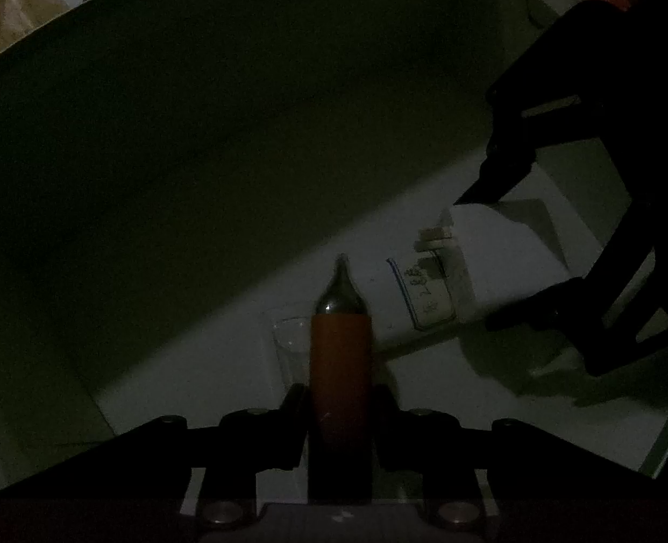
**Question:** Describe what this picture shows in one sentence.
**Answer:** In a dimly lit, pale bin, a black gripper at the bottom holds an orange cylinder with a metallic neck, while another black gripper at the right reaches around a white object.

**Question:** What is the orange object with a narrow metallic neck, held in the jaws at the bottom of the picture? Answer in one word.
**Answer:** Cartridge

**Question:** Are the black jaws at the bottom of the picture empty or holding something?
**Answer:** They are holding something.

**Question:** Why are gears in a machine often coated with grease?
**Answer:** Grease reduces friction and wear between the moving teeth.

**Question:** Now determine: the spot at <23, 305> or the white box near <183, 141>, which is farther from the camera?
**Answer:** The farther one is the white box near <183, 141>.

